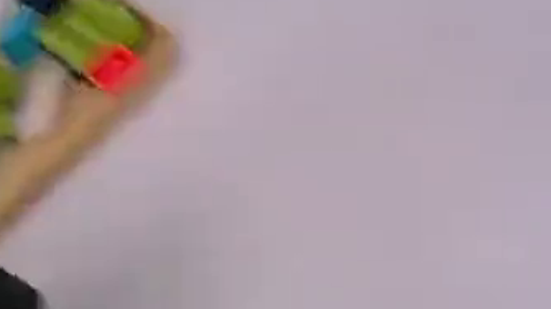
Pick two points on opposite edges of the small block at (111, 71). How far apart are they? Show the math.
True span: about 3.5 cm
Edges: (98, 85), (130, 53)
Span in pixels = sqrt((130 - 98)^2 + (85 - 53)^2) = 45 px
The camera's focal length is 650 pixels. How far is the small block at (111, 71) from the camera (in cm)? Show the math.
Depth = focal length * true span / span in pixels = 650 * 3.5 / 45 = 50.6 cm
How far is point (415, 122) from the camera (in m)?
0.356
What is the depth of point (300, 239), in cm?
34.6
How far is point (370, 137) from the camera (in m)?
0.365
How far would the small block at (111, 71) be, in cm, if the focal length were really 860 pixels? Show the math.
Depth = focal length * true span / span in pixels = 860 * 3.5 / 45 = 66.9 cm
